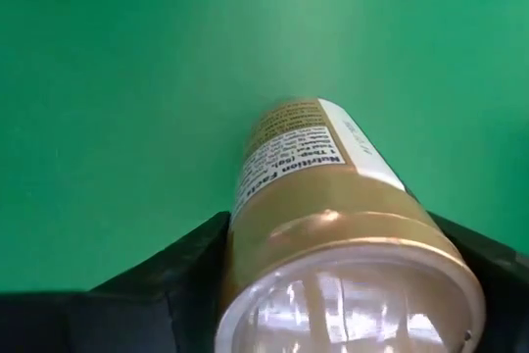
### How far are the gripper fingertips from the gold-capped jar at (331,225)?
4.5 cm

